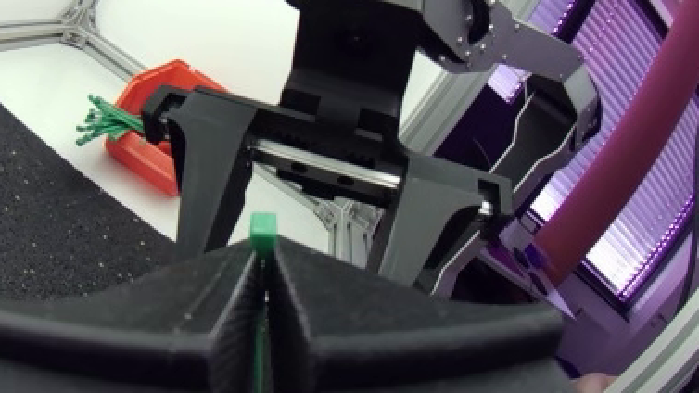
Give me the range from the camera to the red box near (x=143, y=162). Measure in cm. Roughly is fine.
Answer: 50 cm.
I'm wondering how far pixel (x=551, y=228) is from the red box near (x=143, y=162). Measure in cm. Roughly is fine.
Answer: 217 cm.
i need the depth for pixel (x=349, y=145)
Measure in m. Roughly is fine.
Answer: 0.16 m.
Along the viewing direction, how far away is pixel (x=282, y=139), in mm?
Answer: 165 mm.
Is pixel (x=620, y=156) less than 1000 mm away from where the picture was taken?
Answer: Nope.
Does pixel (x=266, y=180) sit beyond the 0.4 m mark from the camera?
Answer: Yep.
